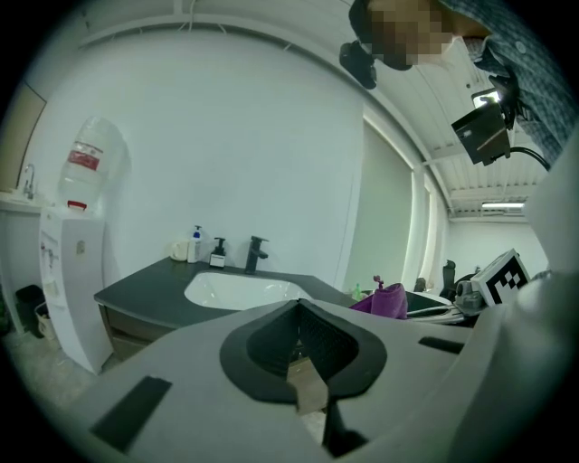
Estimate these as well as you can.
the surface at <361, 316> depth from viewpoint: 79 millimetres
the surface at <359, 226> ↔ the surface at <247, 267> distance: 1069 millimetres
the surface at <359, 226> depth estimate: 1232 millimetres
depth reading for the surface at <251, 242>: 655 millimetres
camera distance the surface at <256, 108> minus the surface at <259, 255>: 90 millimetres
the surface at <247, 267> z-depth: 636 millimetres
